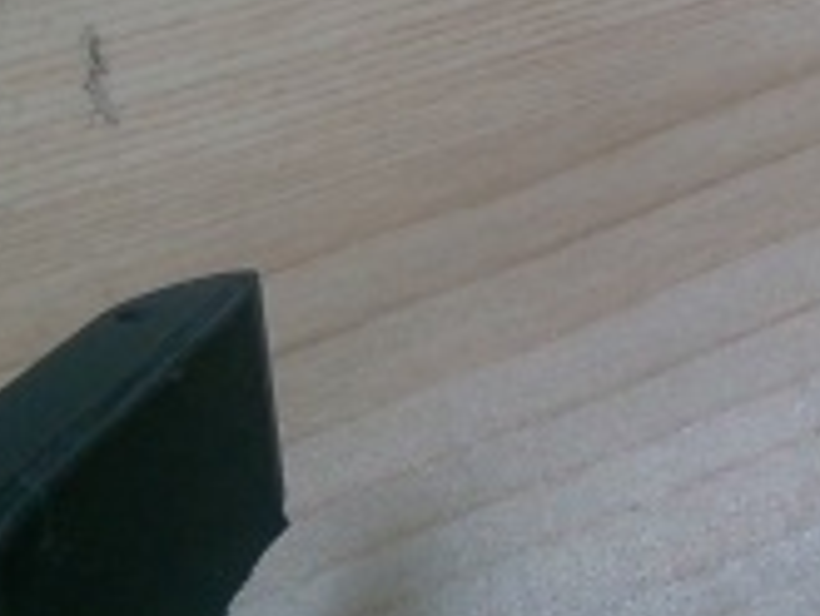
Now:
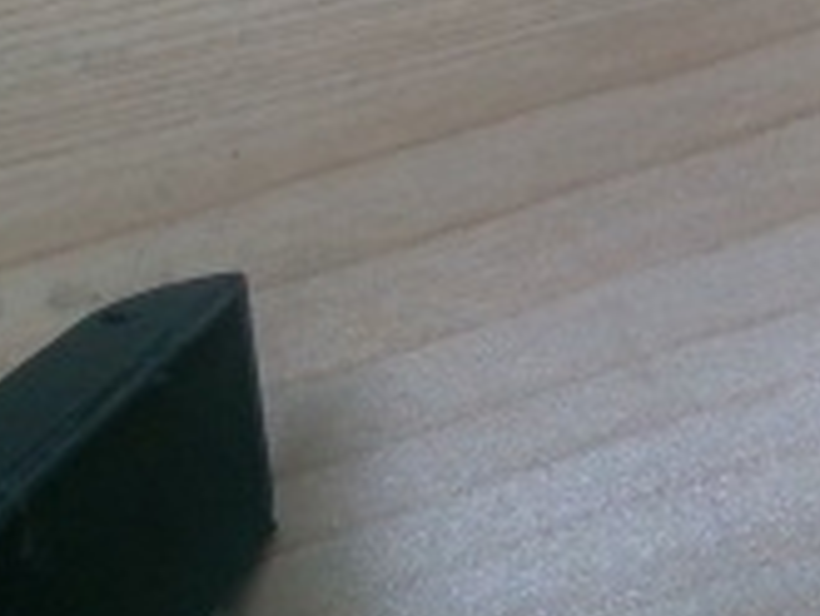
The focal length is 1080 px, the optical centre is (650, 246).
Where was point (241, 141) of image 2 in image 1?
[112, 281]
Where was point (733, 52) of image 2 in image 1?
[546, 173]
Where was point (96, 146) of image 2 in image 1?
out of view
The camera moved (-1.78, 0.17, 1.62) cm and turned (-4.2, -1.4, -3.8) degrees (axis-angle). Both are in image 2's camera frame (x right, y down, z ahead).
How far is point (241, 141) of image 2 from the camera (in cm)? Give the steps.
In image 1: (112, 281)
Lens distortion: small
Corrected for the turn = (112, 281) rotated by (4.2, 1.4, 3.8) degrees = (145, 167)
Parallax in x = 145 - 241 = -96 px
Pixels from centre = 145 - 650 = -505 px
Depth = (focal length * move right - pixels from centre * move ahead) / parallax = (1080 * (-1.78) - (-505) * 1.62) / (-96) = (-1922.4 - (-818.1)) / (-96) = -1104.3 / (-96) = 11.5 cm
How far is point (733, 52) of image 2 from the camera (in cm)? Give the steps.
In image 1: (546, 173)
Lens distortion: small
Corrected for the turn = (546, 173) rotated by (4.2, 1.4, 3.8) degrees = (580, 87)
Parallax in x = 580 - 733 = -153 px
Pixels from centre = 580 - 650 = -70 px
Depth = (focal length * move right - pixels from centre * move ahead) / parallax = (1080 * (-1.78) - (-70) * 1.62) / (-153) = (-1922.4 - (-113.4)) / (-153) = -1809 / (-153) = 11.8 cm
